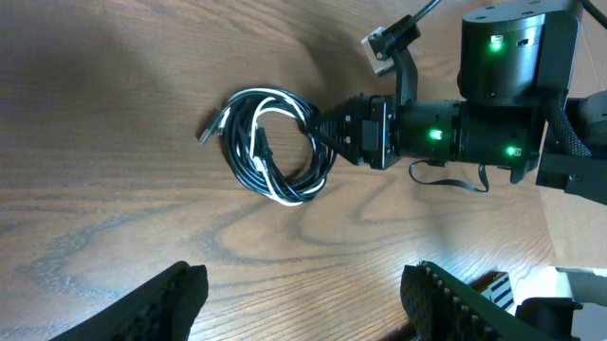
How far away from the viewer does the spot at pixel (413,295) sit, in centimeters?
10.2 cm.
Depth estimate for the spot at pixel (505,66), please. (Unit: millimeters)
207 mm.
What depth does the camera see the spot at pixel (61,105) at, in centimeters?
22.9 cm.
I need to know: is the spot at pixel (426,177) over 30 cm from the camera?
Yes.
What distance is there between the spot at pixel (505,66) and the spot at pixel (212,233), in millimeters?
266 mm.
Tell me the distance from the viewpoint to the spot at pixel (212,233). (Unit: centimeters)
28.2 cm.
